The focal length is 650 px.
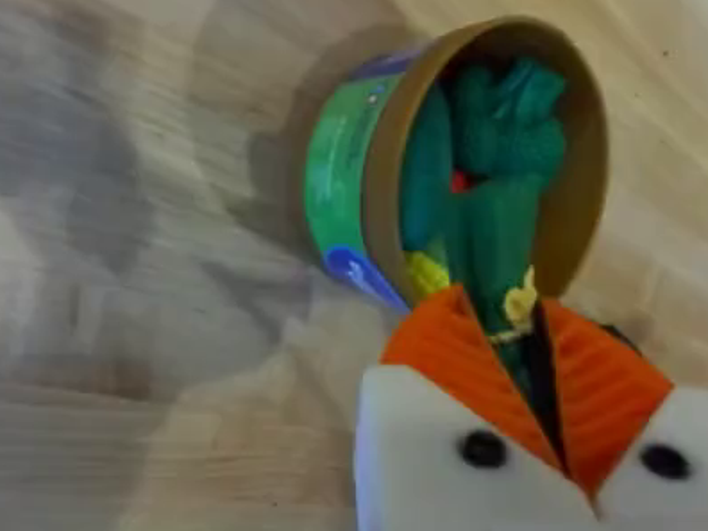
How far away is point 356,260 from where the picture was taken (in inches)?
11.25

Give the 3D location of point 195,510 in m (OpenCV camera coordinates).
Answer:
(-0.081, 0.126, 0.327)

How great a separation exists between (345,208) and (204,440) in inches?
5.59

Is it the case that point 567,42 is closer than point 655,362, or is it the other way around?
point 567,42

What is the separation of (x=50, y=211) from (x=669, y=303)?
0.519 m

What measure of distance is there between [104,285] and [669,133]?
0.460 metres

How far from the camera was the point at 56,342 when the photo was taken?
27.5 centimetres

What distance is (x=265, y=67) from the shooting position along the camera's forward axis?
0.314 metres

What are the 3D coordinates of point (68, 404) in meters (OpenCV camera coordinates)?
(-0.125, 0.061, 0.281)

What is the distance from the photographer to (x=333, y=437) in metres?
0.375

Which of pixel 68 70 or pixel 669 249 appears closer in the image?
pixel 68 70

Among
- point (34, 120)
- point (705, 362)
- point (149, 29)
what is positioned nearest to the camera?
point (34, 120)

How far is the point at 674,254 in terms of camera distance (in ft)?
1.884

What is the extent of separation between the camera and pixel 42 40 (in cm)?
25.5

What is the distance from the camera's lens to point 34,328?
10.58 inches

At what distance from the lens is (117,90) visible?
0.275 metres

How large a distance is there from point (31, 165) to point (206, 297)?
0.096 metres
